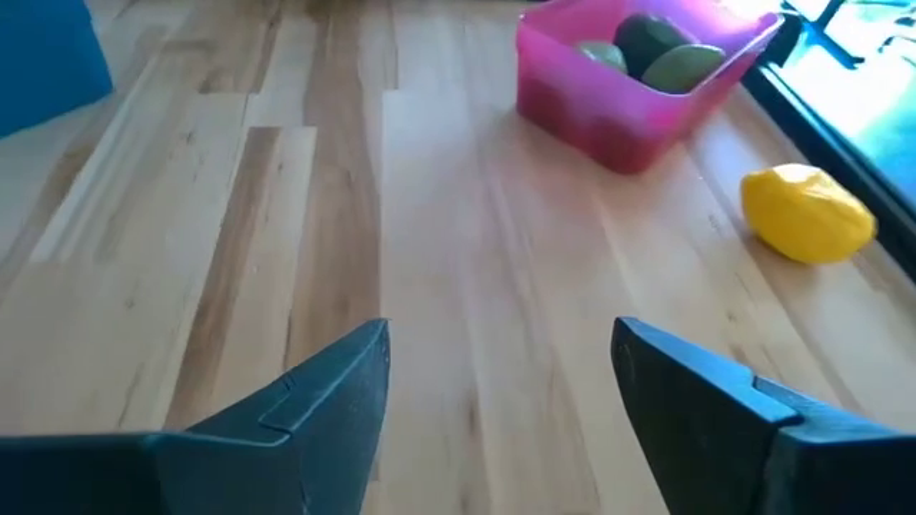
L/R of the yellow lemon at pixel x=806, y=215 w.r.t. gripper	right
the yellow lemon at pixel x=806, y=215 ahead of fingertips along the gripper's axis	6.0 in
